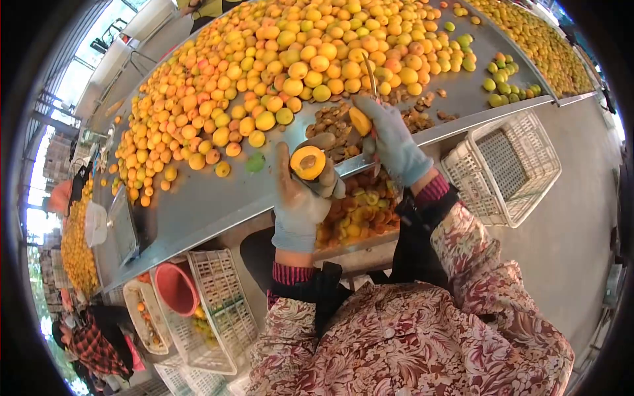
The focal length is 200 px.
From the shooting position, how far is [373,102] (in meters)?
0.24

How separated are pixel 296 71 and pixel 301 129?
14.1 cm

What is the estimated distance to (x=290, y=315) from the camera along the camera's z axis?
0.27 metres

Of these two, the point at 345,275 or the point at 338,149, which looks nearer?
the point at 338,149

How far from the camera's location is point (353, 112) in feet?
0.88

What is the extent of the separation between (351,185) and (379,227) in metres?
0.17

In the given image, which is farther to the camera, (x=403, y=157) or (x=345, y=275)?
(x=345, y=275)

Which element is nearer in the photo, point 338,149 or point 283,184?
point 283,184

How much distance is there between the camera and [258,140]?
1.384 feet

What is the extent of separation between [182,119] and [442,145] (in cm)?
93.8

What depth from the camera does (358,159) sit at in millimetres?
362

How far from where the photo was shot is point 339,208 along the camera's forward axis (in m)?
0.63

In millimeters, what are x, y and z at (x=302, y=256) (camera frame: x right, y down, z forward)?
(-31, 64, 283)

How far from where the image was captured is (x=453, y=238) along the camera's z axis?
229mm

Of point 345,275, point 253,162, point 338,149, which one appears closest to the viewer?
point 338,149

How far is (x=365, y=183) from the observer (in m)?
0.71

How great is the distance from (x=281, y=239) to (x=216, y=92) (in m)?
0.48

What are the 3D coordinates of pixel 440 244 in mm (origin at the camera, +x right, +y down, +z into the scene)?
(164, 48, 252)

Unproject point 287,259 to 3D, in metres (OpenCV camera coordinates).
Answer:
(-0.051, 0.067, 0.271)

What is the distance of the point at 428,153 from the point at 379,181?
0.26m

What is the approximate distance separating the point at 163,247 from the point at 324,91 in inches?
33.02

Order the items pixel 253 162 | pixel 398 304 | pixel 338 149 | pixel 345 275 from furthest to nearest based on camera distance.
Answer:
1. pixel 345 275
2. pixel 253 162
3. pixel 338 149
4. pixel 398 304

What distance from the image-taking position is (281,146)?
25.4cm
